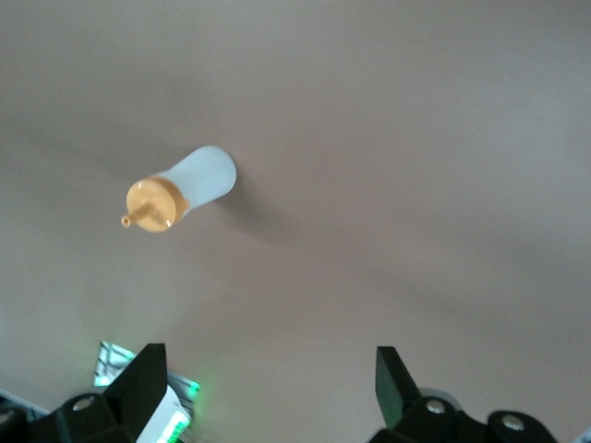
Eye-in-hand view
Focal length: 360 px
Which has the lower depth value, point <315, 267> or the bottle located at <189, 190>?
The nearer one is the bottle located at <189, 190>.

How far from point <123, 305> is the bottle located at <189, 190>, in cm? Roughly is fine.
roughly 35cm

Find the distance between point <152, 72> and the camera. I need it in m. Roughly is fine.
Around 0.46m.

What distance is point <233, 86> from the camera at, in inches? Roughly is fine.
It's roughly 18in from the lens.

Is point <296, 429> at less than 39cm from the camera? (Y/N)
N

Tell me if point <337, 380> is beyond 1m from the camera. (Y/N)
N

